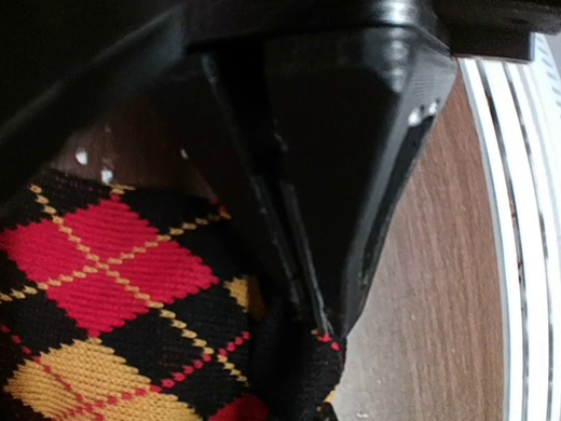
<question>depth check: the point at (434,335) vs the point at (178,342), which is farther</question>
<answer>point at (434,335)</answer>
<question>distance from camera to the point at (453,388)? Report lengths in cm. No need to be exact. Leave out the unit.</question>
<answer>13</answer>
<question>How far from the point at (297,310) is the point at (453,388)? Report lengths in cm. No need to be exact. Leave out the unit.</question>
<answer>9</answer>
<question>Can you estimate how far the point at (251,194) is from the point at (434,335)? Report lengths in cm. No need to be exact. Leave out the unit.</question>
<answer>10</answer>
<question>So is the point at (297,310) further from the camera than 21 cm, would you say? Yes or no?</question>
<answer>no</answer>
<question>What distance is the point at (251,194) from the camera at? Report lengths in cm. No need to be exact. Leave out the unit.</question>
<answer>7</answer>
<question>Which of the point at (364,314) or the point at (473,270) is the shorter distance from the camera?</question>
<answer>point at (364,314)</answer>
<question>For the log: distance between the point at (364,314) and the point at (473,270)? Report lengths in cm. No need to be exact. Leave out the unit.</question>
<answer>6</answer>
